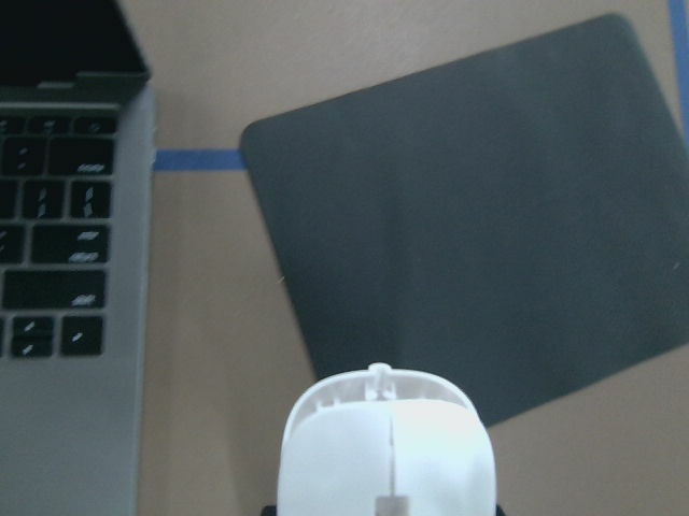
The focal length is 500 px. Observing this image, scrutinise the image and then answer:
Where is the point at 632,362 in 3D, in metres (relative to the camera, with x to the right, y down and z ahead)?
(0.134, 0.048, 0.233)

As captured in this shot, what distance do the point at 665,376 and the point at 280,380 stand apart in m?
0.179

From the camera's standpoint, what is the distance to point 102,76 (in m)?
0.220

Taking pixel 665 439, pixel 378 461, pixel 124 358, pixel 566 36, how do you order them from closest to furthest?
1. pixel 378 461
2. pixel 124 358
3. pixel 665 439
4. pixel 566 36

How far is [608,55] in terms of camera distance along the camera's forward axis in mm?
252

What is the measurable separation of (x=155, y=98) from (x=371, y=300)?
13.5 centimetres

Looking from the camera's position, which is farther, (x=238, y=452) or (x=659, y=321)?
(x=659, y=321)

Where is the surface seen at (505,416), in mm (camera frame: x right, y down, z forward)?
(72, 70, 224)

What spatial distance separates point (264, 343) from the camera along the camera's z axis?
0.219m

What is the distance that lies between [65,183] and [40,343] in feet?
0.222

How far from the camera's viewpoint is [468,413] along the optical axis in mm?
129

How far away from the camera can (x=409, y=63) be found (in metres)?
0.242

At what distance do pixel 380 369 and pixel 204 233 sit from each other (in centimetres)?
12.1

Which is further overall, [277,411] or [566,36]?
[566,36]

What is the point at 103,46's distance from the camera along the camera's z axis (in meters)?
0.201

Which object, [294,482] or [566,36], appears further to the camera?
[566,36]

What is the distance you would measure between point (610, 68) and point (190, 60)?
207mm

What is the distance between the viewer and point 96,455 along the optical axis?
20.0 centimetres

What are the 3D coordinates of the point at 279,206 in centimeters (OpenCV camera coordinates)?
(-3.0, -2.4, 22.7)

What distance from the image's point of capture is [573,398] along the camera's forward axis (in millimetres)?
228

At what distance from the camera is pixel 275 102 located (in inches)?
9.20

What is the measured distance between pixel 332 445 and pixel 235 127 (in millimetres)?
158

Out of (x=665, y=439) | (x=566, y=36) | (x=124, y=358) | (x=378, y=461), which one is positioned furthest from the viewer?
(x=566, y=36)
